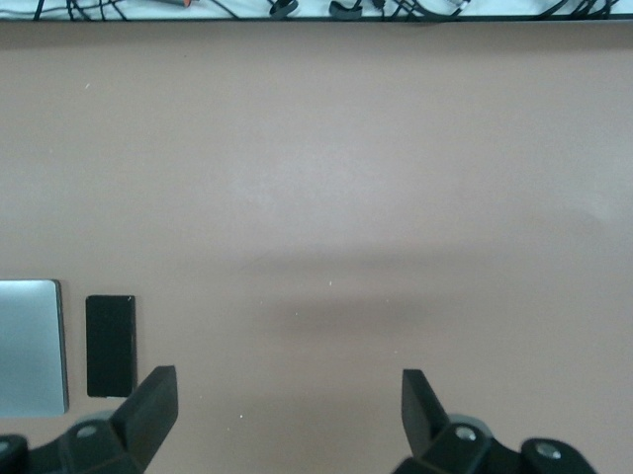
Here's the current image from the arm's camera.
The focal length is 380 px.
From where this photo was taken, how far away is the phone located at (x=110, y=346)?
Around 57.6 centimetres.
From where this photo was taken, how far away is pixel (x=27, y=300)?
Around 57.0 centimetres.
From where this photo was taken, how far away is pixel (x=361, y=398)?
Around 58.3 centimetres.
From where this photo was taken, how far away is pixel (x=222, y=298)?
Around 57.5 centimetres.
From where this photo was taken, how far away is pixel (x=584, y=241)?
Around 56.4 centimetres.
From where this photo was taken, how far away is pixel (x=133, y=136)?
Around 55.9 centimetres.
